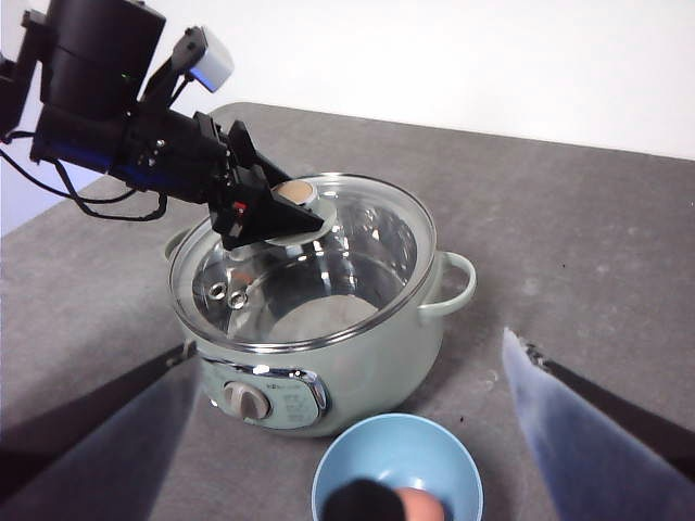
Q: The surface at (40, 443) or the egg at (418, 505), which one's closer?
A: the surface at (40, 443)
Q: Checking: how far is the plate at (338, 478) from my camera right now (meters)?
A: about 0.381 meters
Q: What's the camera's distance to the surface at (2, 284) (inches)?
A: about 26.8 inches
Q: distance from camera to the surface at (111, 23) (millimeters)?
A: about 282 millimeters
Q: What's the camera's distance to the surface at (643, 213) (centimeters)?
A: about 61.2 centimeters
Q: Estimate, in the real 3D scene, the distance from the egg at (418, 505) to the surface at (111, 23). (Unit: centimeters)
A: about 38.2 centimeters
